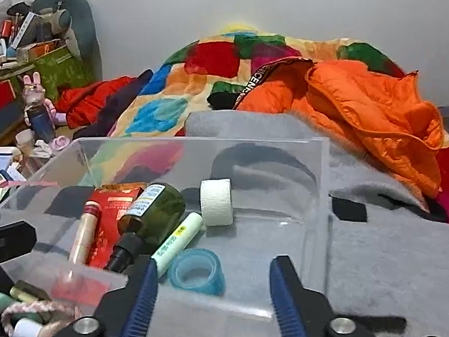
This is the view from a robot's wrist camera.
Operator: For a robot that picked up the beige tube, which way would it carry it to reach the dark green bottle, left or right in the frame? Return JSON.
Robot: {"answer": "right"}
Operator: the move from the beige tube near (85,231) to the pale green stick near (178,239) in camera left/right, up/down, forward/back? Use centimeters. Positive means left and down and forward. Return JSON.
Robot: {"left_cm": -9.0, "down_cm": 0.1, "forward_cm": -2.4}
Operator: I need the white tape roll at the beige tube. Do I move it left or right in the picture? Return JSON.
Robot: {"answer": "left"}
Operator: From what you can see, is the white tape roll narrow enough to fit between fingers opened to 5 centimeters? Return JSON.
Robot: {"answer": true}
